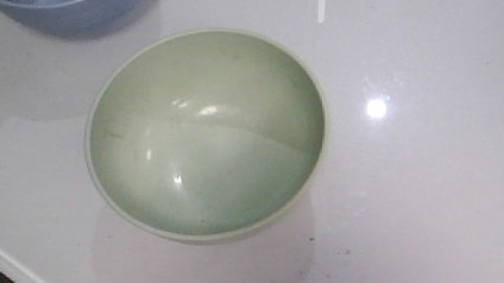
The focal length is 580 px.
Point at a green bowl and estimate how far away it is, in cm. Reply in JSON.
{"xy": [206, 125], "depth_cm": 37.1}
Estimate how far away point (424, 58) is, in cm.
41.0
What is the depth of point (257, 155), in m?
0.365
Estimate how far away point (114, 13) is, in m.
0.389
